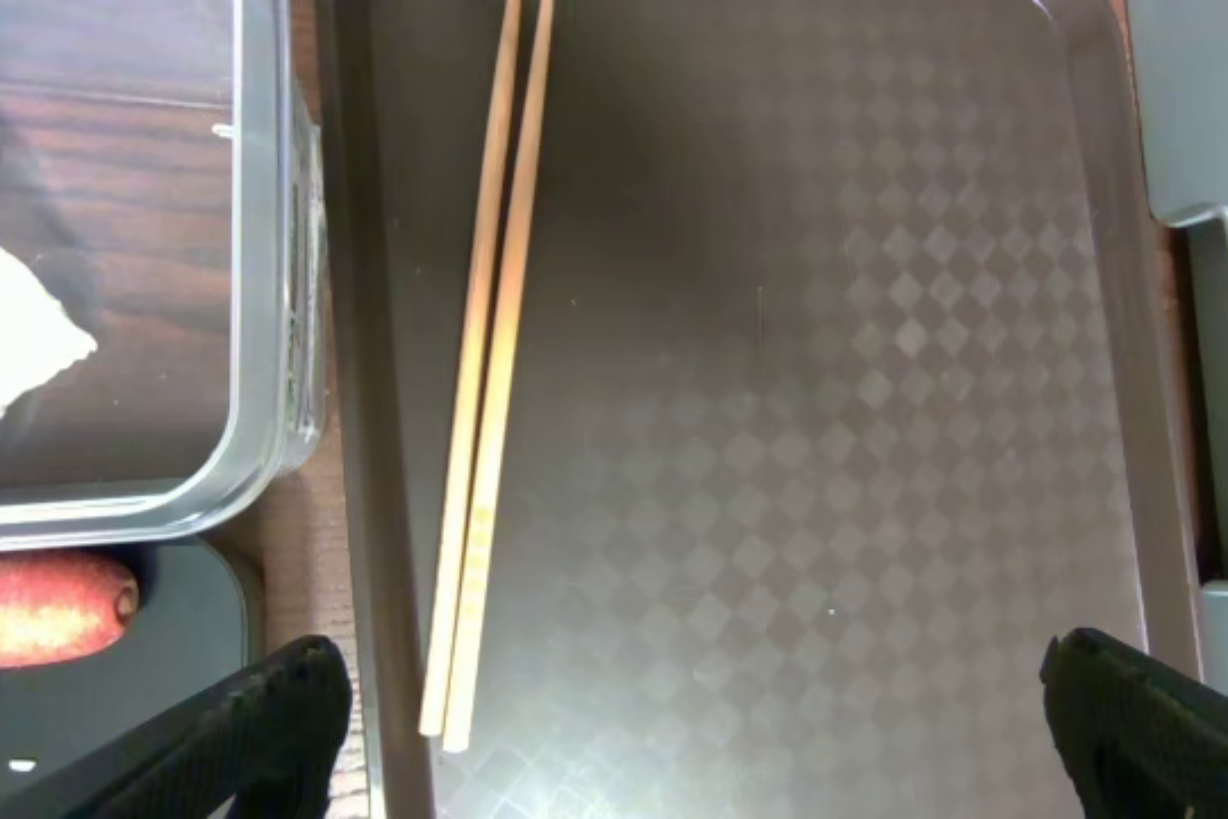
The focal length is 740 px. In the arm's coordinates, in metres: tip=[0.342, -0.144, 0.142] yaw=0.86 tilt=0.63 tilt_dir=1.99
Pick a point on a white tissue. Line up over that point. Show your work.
White tissue: pixel (28, 342)
Spot straight below the gripper: (559, 563)
Offset right in the image ≈ -0.140 m
Offset up in the image ≈ 0.060 m
Image right, in the arm's axes = (cos(yaw), sin(yaw)) = (cos(0.86), sin(0.86)) = (0.652, 0.758)
Image up, in the arm's axes = (-sin(yaw), cos(yaw)) = (-0.758, 0.652)
Move = offset right × image right + offset up × image up = -0.140 × (0.652, 0.758) + 0.060 × (-0.758, 0.652) = (-0.137, -0.067) m
Goal = tip + move = (0.342, -0.144) + (-0.137, -0.067) = (0.205, -0.211) m
Distance to move = √((-0.137)² + (-0.067)²) = 0.153 m
Lined up to begin with (within 0.02 m)? 0.153 ≥ 0.02, so no
